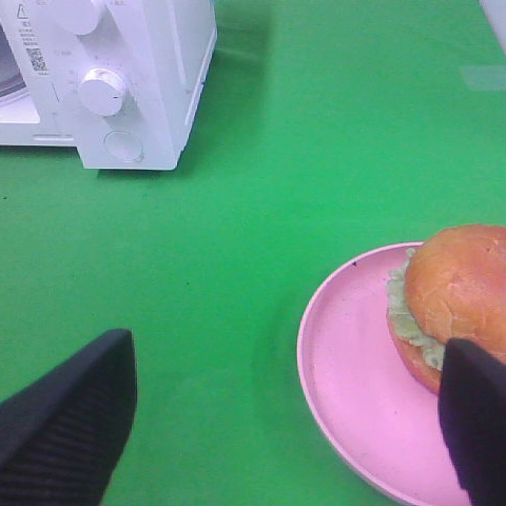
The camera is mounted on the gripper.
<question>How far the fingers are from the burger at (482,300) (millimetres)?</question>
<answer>195</answer>
